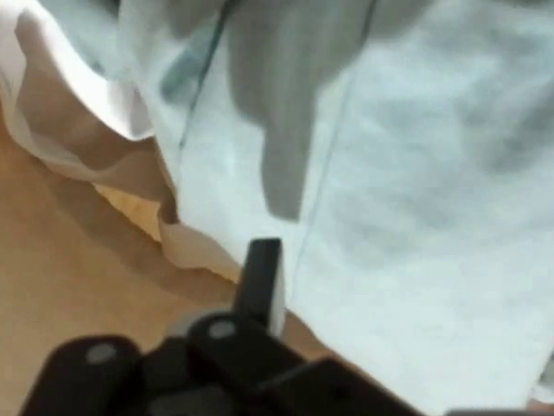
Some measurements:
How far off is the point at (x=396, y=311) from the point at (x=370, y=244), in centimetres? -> Roughly 2.6 centimetres
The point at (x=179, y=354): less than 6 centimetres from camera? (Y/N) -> N
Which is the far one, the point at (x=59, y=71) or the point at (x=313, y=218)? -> The point at (x=59, y=71)
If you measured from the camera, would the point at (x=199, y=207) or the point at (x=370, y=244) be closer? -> The point at (x=370, y=244)
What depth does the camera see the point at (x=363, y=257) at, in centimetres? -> Roughly 16.2 centimetres
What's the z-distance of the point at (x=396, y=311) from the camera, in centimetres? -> Roughly 17.5 centimetres
